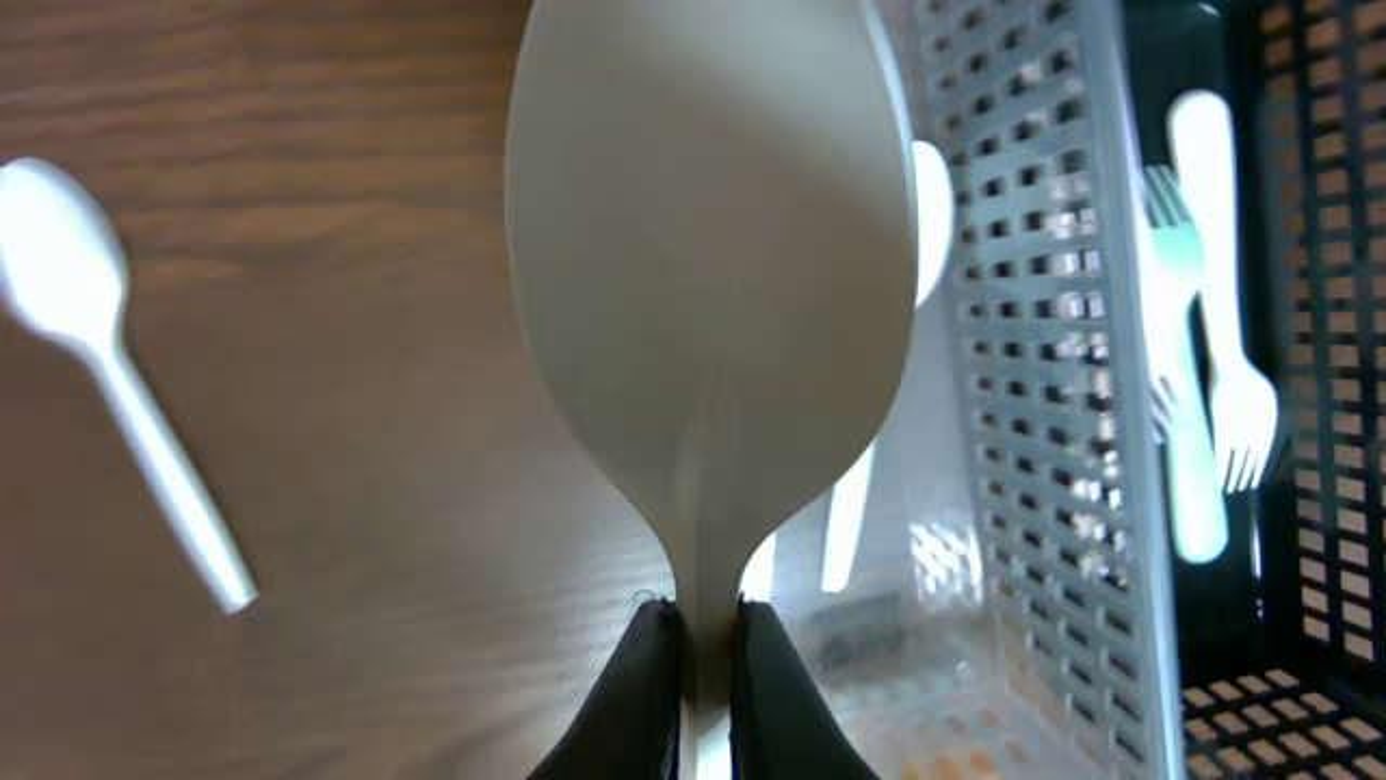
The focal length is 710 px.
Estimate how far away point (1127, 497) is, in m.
0.194
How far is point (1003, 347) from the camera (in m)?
0.241
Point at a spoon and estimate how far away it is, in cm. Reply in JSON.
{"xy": [66, 280], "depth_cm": 23.4}
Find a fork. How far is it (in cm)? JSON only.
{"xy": [1172, 284], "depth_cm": 27.2}
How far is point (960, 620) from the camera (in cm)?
28.6
